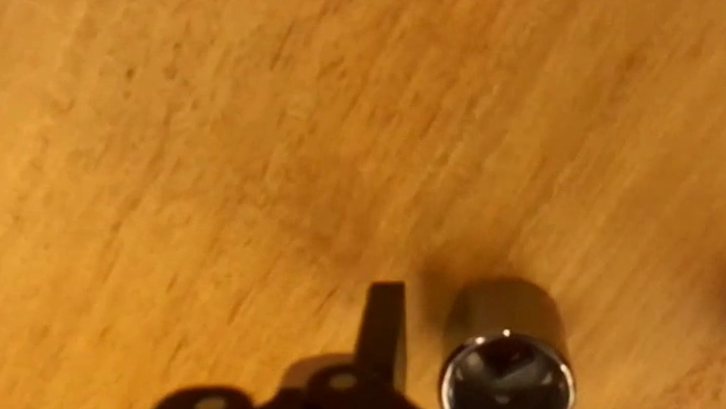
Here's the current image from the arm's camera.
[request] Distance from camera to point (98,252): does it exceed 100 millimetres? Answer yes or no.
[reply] Yes.
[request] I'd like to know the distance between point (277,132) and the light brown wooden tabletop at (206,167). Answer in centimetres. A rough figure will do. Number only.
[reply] 2
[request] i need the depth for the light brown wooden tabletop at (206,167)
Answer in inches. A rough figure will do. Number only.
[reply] 7
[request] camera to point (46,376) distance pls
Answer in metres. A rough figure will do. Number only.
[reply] 0.19
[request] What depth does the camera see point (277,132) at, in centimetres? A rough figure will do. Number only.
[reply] 17
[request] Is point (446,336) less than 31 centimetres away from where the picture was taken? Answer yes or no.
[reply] Yes.
